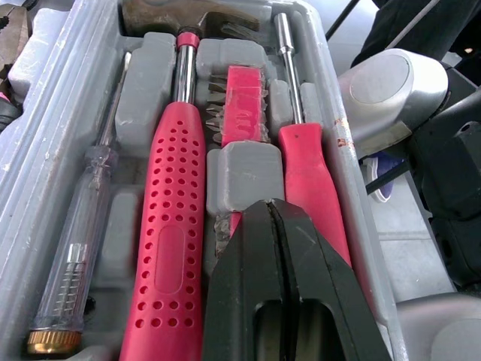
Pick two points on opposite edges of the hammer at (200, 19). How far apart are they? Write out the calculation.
Physical size ≈ 6.8 cm
Edge pixels: (123, 19), (257, 19)
Size in the image = 257 - 123 = 134 px
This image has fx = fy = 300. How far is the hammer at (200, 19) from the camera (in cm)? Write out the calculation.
Distance from the camera = focal length · physical size / size in the image = 300 · 6.8 / 134 = 15.2 cm
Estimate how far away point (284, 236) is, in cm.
7.2
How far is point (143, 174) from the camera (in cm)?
11.3
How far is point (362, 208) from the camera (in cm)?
10.3
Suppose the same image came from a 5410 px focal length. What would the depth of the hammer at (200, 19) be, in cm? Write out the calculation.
Distance from the camera = focal length · physical size / size in the image = 5410 · 6.8 / 134 = 274.5 cm
